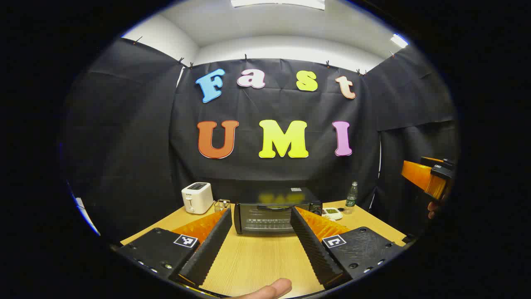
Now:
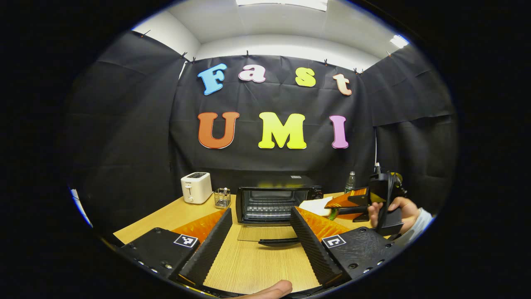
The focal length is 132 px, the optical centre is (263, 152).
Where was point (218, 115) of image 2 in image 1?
[217, 124]
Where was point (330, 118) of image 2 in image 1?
[333, 124]
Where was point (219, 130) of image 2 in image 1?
[219, 140]
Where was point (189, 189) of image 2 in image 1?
[190, 200]
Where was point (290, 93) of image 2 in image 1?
[291, 98]
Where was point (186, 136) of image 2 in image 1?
[186, 146]
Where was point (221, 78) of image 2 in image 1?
[219, 84]
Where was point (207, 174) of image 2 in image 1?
[208, 185]
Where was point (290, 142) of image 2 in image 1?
[292, 150]
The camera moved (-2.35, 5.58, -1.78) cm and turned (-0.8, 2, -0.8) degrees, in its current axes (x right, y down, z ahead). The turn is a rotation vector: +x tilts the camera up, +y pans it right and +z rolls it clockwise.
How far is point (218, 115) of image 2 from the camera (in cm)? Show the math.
Same point in image 1: (217, 124)
Lens distortion: too large to triangulate
Depth ≈ 83.7 cm
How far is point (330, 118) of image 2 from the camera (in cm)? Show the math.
Same point in image 1: (333, 124)
Lens distortion: too large to triangulate
Depth ≈ 85.7 cm
